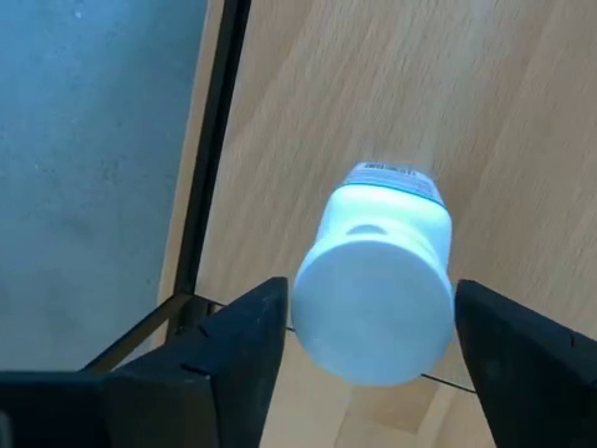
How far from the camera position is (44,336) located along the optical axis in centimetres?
111.5

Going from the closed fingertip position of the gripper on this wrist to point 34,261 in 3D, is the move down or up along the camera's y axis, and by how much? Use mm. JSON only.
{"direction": "down", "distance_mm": 74}

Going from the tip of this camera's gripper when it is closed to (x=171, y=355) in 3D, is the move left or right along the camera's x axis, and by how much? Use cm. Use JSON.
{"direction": "left", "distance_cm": 4.1}

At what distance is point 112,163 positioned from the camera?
0.887 metres

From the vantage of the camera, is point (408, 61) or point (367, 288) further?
point (408, 61)

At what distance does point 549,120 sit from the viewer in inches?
6.47

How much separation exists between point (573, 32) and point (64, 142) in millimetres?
978

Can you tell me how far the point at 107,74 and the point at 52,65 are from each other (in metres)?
0.129

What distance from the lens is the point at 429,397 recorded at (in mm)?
227

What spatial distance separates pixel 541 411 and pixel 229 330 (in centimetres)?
5.6

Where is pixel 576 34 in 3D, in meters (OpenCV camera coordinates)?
(0.112, -0.077, 0.152)

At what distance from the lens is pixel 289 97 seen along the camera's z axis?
18.8 centimetres

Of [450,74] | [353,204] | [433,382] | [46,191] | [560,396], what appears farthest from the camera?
[46,191]

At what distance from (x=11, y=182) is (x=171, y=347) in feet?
3.684

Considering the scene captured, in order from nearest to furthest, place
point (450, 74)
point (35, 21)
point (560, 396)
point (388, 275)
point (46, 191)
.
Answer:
point (560, 396) → point (388, 275) → point (450, 74) → point (35, 21) → point (46, 191)

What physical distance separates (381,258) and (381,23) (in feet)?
0.418

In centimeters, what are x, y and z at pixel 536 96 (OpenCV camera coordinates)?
(10.2, -5.5, 16.3)

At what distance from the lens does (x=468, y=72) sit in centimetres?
16.7

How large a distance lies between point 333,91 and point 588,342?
0.149m

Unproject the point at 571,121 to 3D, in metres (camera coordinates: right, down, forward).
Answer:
(0.118, -0.044, 0.162)

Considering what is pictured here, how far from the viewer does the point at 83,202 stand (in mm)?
942

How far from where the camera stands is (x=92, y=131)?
879 millimetres

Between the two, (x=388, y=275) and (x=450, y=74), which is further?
(x=450, y=74)

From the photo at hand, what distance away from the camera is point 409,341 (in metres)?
0.086

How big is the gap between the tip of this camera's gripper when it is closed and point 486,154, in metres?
0.107

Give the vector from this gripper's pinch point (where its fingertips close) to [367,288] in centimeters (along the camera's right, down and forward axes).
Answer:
(-0.6, -0.6, -2.3)

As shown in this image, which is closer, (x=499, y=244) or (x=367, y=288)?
(x=367, y=288)
